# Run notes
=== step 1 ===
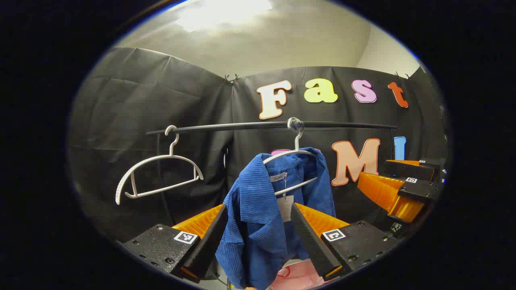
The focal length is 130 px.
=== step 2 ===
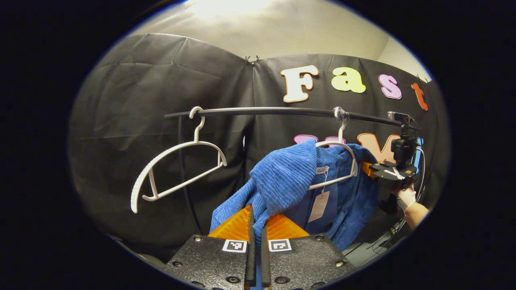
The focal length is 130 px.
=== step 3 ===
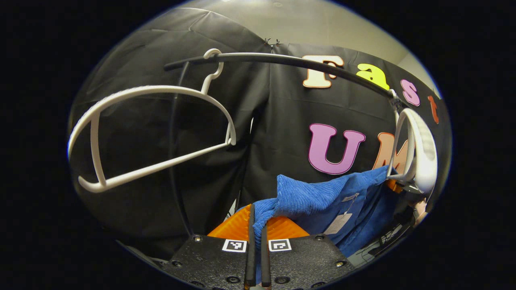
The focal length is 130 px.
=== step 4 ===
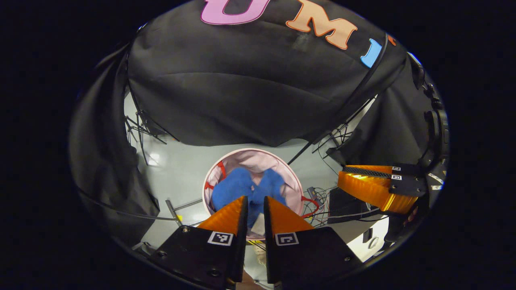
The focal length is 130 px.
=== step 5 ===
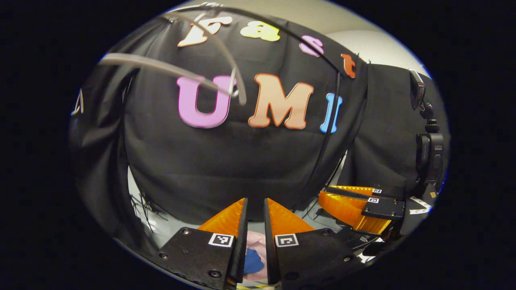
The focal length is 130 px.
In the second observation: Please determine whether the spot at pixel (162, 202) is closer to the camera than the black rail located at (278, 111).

no

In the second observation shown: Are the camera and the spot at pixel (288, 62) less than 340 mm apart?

no

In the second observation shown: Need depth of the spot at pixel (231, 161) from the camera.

787 mm

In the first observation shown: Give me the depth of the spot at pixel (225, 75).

1128 mm

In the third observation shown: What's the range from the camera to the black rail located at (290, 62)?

138 mm

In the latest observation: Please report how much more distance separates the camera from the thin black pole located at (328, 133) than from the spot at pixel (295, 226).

285 mm

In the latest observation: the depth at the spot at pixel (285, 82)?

542 mm

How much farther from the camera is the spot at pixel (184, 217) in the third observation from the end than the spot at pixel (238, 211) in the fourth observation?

101 mm

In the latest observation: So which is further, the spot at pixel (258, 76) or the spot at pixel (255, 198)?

the spot at pixel (255, 198)

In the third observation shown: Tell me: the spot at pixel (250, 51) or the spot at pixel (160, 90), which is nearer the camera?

the spot at pixel (160, 90)

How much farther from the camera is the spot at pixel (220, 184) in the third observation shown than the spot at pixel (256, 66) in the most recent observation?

173 mm

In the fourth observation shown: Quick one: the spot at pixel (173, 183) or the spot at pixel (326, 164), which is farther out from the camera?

the spot at pixel (326, 164)

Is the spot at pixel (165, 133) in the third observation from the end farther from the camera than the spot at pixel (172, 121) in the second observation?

no

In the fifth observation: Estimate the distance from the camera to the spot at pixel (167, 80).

430 mm

